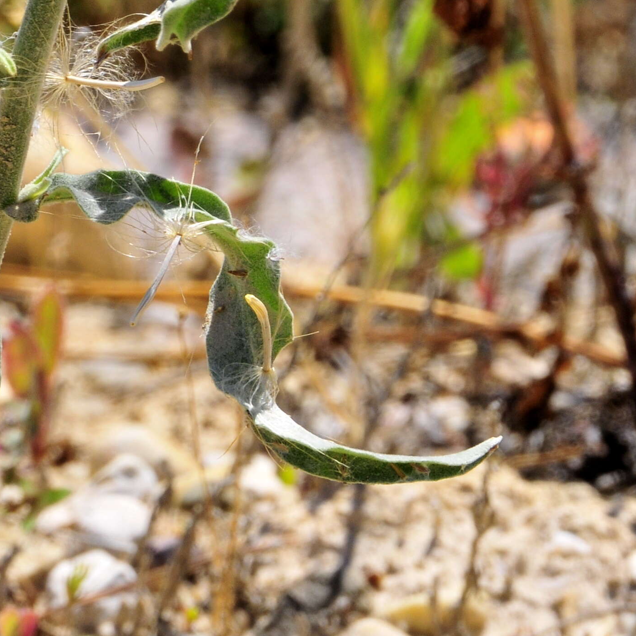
the green leaf at pixel (242, 318) distance from lens (metres) = 0.370
farther object (point (313, 600) | point (52, 243)) = point (52, 243)
point (576, 468) z distance from camera (metres) = 0.596
viewer distance to point (632, 480) (metres) = 0.590
